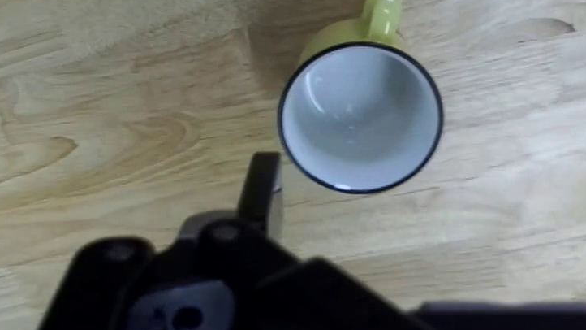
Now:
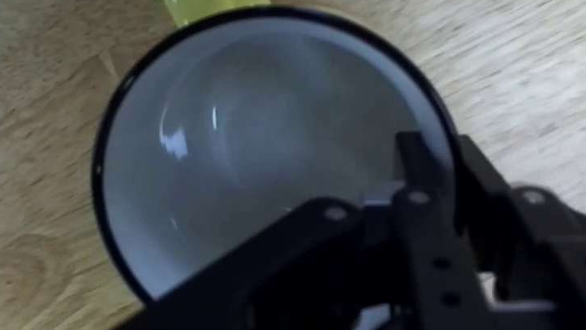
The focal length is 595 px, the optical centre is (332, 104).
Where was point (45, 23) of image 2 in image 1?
[215, 4]
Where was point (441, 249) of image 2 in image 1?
on the gripper
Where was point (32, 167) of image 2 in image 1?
[189, 78]
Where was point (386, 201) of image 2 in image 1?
on the gripper
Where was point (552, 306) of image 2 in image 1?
on the gripper
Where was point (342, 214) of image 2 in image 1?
on the gripper
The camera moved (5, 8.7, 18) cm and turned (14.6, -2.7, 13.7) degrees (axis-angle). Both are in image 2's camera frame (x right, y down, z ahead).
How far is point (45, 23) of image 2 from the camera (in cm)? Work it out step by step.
In image 1: (215, 4)
Lens distortion: small
Corrected for the turn = (215, 4) rotated by (-14.6, 2.7, -13.7) degrees = (242, 182)
Shift in x = 242 - 45 = 197 px
Pixels from centre = 242 - 332 = -90 px
Depth = (focal length * move right - pixels from centre * move ahead) / shift = (595 * 5 - (-90) * 18) / 197 = (2975 - (-1620)) / 197 = 4595 / 197 = 23.3 cm
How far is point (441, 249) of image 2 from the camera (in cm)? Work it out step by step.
In image 1: it moves with the camera, so can't triangulate
Depth by eye ≈ 10.2 cm
